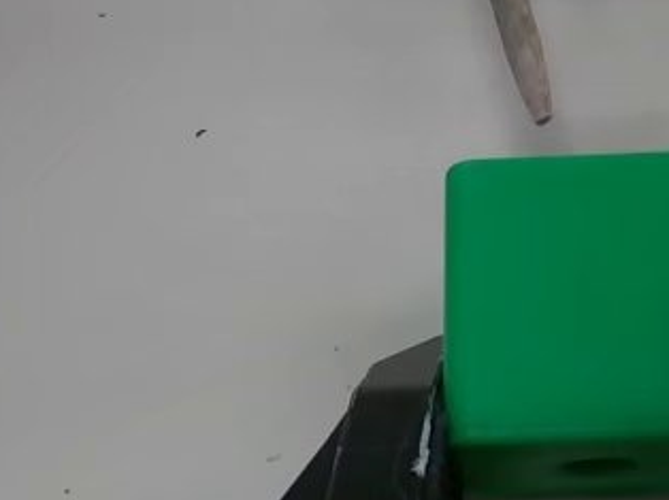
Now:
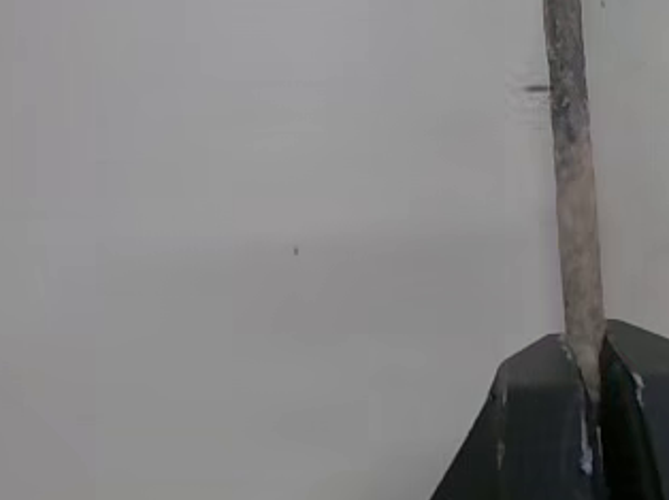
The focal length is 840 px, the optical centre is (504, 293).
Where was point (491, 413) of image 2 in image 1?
on the gripper
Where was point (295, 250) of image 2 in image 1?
out of view
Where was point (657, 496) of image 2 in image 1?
on the gripper
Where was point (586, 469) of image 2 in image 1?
on the gripper
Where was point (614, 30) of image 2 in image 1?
out of view
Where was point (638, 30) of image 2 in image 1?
out of view
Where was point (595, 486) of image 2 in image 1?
on the gripper
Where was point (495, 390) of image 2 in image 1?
on the gripper
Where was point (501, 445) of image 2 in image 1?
on the gripper
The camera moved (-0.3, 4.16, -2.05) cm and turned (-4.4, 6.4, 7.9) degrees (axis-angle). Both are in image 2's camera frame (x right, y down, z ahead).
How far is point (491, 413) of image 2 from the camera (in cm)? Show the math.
Match in image 1: it moves with the camera, so can't triangulate
Depth ~ 7.6 cm
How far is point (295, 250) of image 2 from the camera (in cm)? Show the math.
Match in image 1: out of view, so can't triangulate
Depth ~ 11.4 cm
